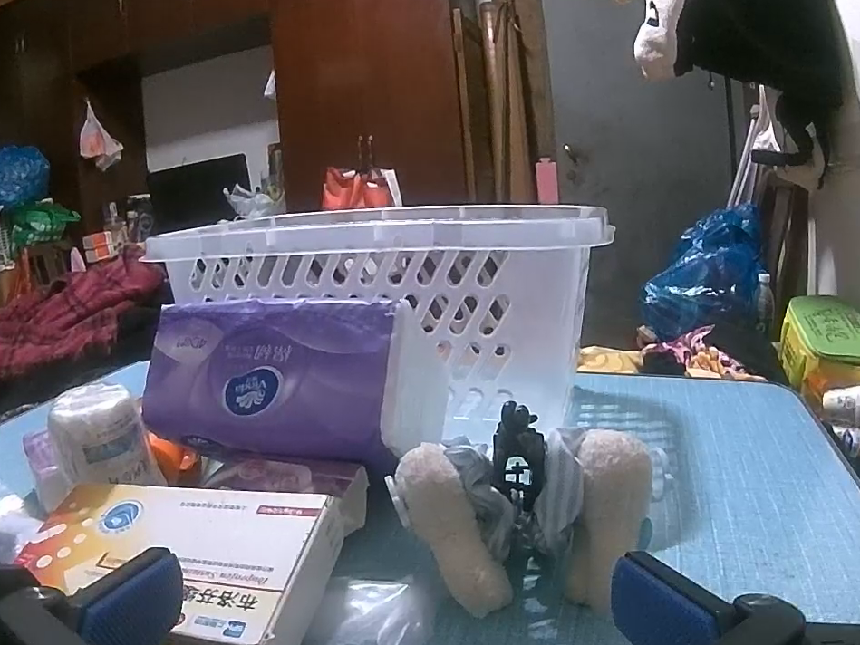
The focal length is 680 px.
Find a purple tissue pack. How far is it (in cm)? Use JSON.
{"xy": [283, 377], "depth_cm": 27.9}
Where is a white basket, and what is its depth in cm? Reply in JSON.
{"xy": [495, 279], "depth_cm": 33.7}
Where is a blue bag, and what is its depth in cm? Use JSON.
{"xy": [16, 173], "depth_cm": 279.3}
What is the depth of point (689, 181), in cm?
251.2
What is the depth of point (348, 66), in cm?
247.0
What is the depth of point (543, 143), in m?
2.696
